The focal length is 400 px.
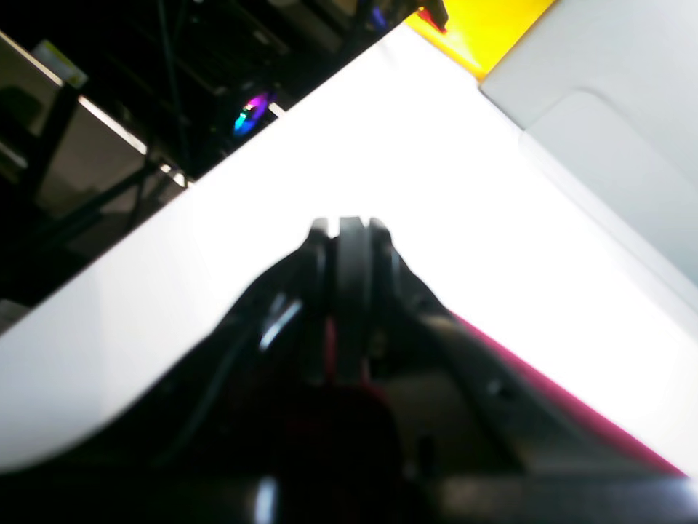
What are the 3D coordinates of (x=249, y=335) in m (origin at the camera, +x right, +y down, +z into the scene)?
(-0.018, 0.014, 0.072)

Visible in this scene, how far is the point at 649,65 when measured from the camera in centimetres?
52.6

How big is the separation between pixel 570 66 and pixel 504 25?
0.302 meters

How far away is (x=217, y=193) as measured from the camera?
357 millimetres

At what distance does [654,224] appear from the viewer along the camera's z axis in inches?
25.75

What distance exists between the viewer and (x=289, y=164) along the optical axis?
0.410m

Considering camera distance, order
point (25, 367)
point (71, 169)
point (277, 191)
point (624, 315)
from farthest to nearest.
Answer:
point (71, 169)
point (624, 315)
point (277, 191)
point (25, 367)

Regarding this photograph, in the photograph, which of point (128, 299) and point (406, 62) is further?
point (406, 62)

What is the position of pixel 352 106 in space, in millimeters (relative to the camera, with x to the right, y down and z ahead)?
(4, -194, 497)

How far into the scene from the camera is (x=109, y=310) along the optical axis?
0.276 meters

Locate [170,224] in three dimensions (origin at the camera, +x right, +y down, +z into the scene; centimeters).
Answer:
(-14.8, -3.1, 32.5)

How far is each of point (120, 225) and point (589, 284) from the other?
77.6 centimetres

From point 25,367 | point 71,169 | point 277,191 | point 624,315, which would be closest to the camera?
point 25,367

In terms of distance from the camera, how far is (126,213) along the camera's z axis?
73.2cm

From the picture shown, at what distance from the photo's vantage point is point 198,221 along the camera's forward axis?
0.336 metres

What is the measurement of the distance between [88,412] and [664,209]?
78.9cm

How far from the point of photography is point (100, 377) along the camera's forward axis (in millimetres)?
256

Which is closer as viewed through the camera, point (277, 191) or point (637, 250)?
point (277, 191)

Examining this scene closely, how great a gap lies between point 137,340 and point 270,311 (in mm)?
242

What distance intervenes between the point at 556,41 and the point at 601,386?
46.3 centimetres

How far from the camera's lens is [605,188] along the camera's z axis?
2.153 feet

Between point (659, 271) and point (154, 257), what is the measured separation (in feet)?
2.440

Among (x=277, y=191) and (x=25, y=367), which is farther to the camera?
(x=277, y=191)
